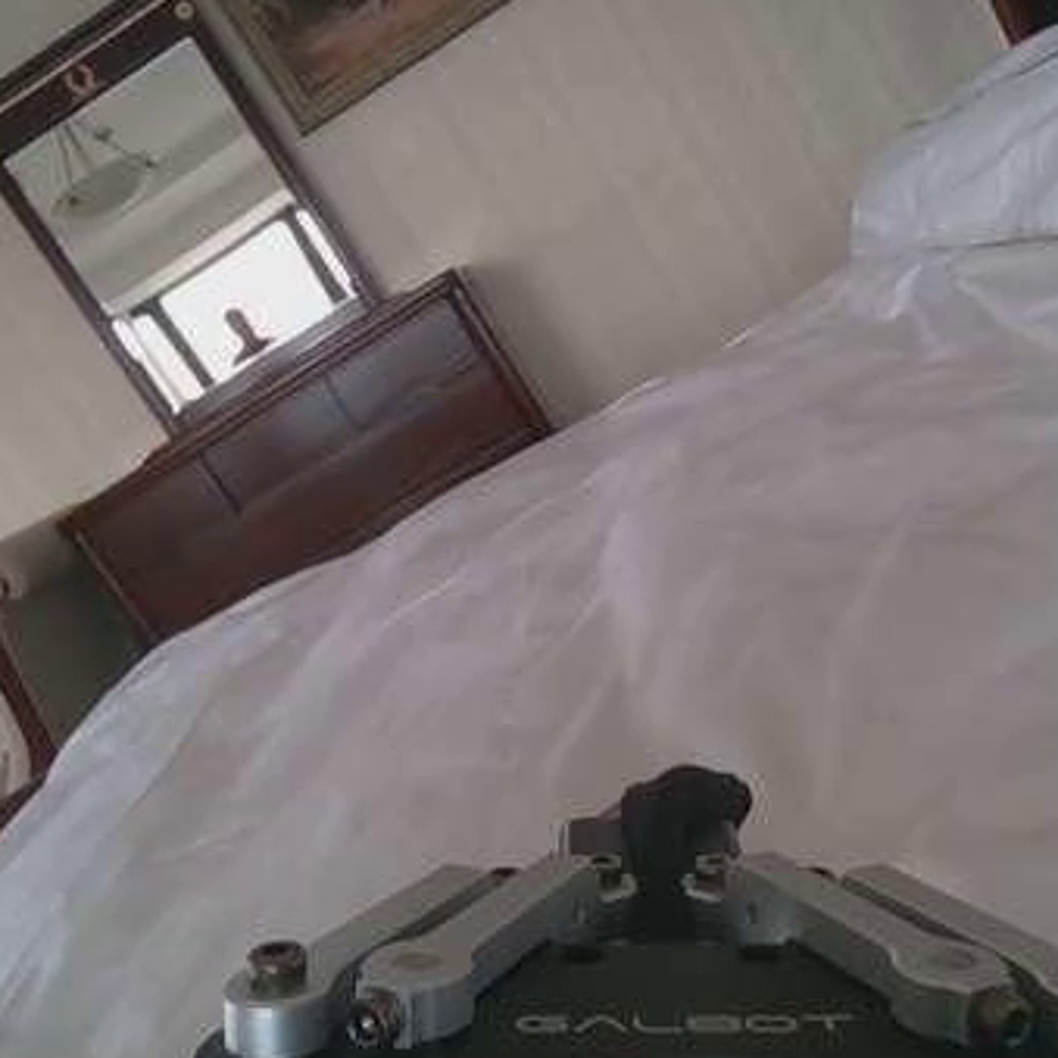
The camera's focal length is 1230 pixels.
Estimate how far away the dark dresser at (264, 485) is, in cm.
302.6
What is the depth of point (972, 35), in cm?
323.9
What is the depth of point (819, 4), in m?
3.212
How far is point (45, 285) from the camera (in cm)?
329.8
